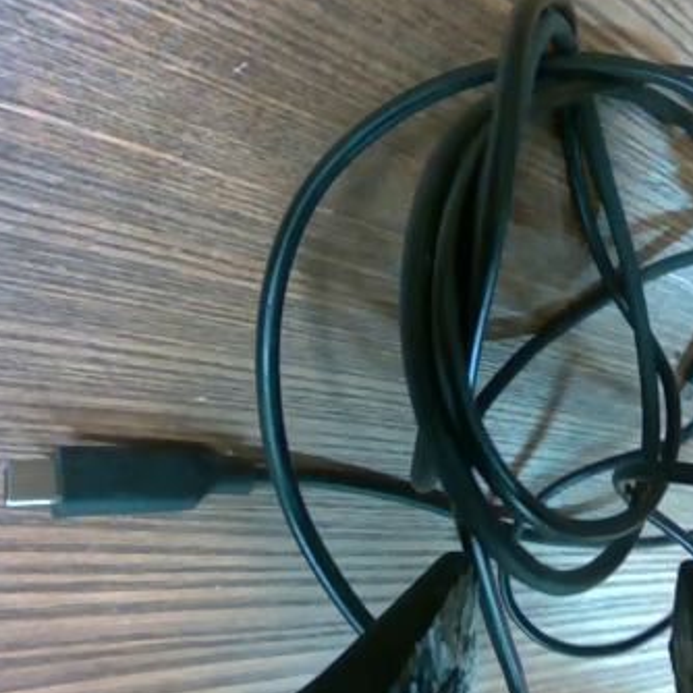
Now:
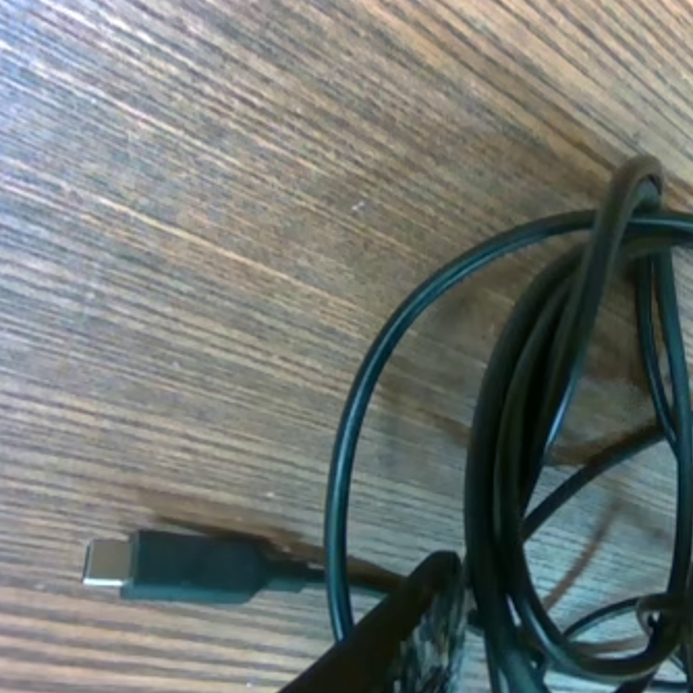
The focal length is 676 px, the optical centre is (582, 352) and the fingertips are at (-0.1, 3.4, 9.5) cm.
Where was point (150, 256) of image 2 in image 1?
out of view
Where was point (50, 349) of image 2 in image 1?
out of view
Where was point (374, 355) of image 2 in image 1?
[287, 239]
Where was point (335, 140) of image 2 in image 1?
out of view
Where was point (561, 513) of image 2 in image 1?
[510, 388]
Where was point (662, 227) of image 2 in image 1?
[582, 71]
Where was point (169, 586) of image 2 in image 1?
[104, 500]
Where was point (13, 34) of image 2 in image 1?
out of view
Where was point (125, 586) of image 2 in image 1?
[55, 504]
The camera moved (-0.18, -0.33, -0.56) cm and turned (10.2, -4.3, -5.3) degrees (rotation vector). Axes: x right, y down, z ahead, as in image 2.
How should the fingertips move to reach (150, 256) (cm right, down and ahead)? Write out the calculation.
Same point in image 1: out of view, so can't triangulate
Estimated depth ≈ 11.0 cm
Right of the camera = (x − centre x) × depth / focal length = (150 − 582) × 11.0 / 676 = -7.0 cm
Down from the camera = (y − centre y) × depth / focal length = (256 − 352) × 11.0 / 676 = -1.6 cm
From the fingertips = (right, down, depth) − fingertips = (-7.0, -1.6, 11.0) − (-0.1, 3.4, 9.5) = (-6.9, -5.0, 1.5) cm
Would the fingertips close on that exact spot? no
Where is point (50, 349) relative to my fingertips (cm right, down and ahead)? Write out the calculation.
Same point in image 1: out of view, so can't triangulate
Estimated depth ≈ 10.9 cm
Right of the camera = (x − centre x) × depth / focal length = (50 − 582) × 10.9 / 676 = -8.6 cm
Down from the camera = (y − centre y) × depth / focal length = (349 − 352) × 10.9 / 676 = 0.0 cm
From the fingertips = (right, down, depth) − fingertips = (-8.6, 0.0, 10.9) − (-0.1, 3.4, 9.5) = (-8.5, -3.4, 1.4) cm
Would the fingertips close on that exact spot? no
